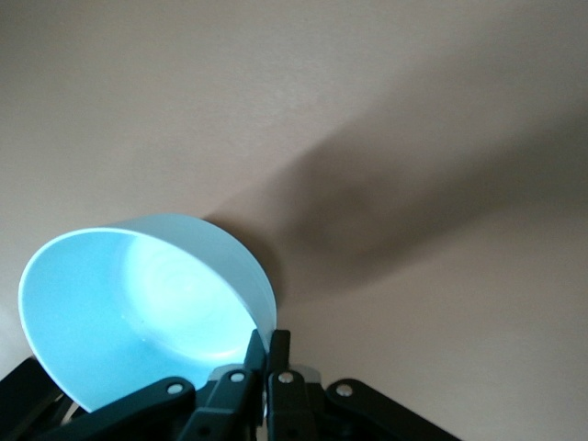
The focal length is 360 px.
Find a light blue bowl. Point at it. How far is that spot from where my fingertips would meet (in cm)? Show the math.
Where the fingertips would meet: pixel (272, 351), depth ≈ 16.4 cm
Light blue bowl: pixel (131, 303), depth ≈ 19.7 cm
Ahead = object depth - fingertip depth = 19.7 - 16.4 = 3.3 cm
Right of the fingertips ≈ -8.1 cm
Down from the fingertips ≈ -1.4 cm
Distance = sqrt(ahead^2 + right^2 + down^2) = sqrt(3.3^2 + (-8.1)^2 + (-1.4)^2) = 8.9 cm
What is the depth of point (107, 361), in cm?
17.9
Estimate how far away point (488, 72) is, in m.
0.23
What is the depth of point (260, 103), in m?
0.28
